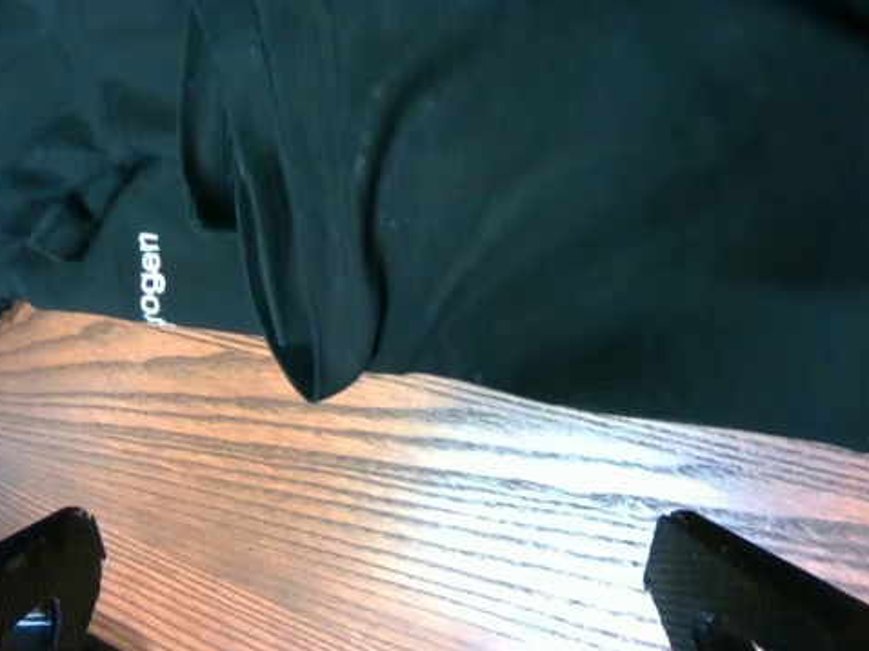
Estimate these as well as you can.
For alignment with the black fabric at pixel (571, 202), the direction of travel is right.
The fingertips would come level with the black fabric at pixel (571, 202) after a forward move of 10 cm.
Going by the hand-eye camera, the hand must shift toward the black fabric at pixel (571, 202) up.
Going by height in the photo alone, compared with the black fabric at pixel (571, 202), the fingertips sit lower.
